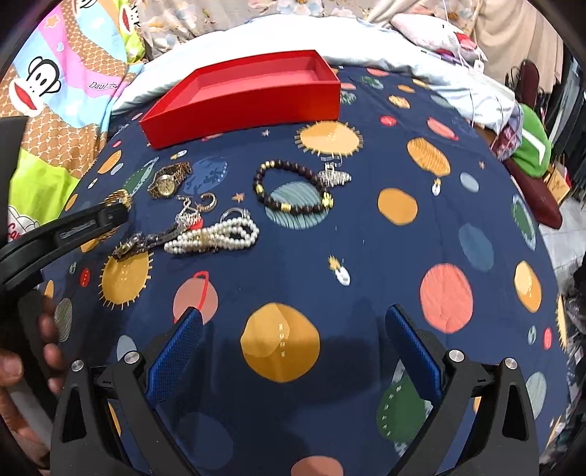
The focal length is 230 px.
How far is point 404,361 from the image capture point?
0.281 ft

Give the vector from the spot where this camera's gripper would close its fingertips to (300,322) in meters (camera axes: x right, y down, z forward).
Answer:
(0.003, 0.008, 0.001)

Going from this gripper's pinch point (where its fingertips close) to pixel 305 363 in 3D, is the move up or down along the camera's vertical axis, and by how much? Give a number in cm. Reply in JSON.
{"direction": "down", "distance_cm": 3.0}

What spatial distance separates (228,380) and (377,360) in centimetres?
8.9

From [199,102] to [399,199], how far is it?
224 millimetres

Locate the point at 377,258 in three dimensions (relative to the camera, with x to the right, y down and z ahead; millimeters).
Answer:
(56, 8, 146)

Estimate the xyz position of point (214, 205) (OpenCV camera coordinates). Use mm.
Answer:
(-68, -35, 181)

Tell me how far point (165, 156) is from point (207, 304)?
201 mm

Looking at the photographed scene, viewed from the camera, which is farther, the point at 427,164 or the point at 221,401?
the point at 427,164

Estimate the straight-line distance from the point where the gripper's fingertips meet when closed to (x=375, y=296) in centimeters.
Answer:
5.1

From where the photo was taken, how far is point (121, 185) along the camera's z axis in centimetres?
21.8

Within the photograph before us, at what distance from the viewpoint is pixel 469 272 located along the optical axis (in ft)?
0.436

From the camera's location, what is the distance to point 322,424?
98 millimetres

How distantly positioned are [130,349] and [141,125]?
24.6 cm

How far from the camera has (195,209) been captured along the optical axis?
181mm

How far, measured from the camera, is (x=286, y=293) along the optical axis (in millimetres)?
140

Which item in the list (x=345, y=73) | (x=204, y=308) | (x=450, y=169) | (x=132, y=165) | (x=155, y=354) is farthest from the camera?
(x=345, y=73)

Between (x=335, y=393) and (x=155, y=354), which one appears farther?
(x=335, y=393)

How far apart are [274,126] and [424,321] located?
241mm

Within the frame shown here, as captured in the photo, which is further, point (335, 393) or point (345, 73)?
point (345, 73)

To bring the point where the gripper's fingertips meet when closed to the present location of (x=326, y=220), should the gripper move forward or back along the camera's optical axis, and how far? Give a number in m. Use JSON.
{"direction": "forward", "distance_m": 0.036}

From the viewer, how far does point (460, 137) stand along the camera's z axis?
221mm

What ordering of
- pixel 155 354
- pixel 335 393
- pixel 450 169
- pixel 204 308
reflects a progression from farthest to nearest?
1. pixel 450 169
2. pixel 204 308
3. pixel 335 393
4. pixel 155 354

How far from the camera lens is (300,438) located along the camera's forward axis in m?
0.095

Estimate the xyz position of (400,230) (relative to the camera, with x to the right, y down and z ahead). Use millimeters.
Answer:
(79, -12, 155)

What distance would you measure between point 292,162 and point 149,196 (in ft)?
0.497

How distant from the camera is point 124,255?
0.527 ft
